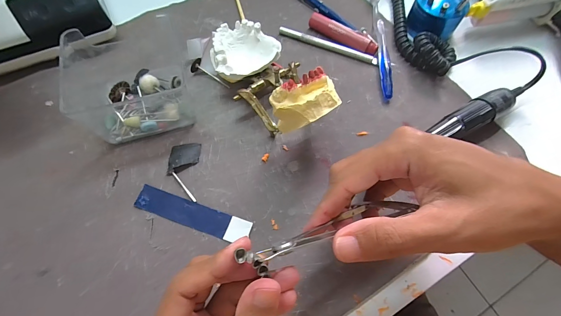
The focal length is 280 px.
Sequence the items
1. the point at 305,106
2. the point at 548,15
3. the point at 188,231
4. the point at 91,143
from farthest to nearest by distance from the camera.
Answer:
1. the point at 548,15
2. the point at 91,143
3. the point at 188,231
4. the point at 305,106

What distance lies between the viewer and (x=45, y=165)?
0.855ft

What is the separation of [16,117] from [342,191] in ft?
1.058

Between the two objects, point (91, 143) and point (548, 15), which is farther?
point (548, 15)

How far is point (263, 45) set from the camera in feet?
0.955

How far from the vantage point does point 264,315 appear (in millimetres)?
141

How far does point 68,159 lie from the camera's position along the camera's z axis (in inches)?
10.37

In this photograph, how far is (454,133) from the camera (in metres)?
0.260

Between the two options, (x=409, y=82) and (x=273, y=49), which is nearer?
(x=273, y=49)

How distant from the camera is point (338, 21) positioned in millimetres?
340

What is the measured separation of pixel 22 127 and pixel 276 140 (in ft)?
0.815

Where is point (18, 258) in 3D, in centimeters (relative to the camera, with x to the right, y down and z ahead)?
(-21.0, 8.0, 22.6)

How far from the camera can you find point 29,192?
9.73 inches

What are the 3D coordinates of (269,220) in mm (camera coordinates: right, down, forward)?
(-10, 54, 244)

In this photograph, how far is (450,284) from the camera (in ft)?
3.085

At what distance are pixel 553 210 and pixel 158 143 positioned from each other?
0.290m

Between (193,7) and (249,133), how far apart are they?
199 millimetres

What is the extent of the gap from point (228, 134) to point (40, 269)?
0.609ft

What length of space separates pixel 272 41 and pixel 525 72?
0.268 meters

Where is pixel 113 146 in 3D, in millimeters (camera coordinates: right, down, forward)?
(-160, -11, 270)

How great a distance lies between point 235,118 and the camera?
0.287 metres

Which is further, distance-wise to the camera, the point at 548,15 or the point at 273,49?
the point at 548,15

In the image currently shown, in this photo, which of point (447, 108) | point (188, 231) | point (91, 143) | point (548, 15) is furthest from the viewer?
point (548, 15)
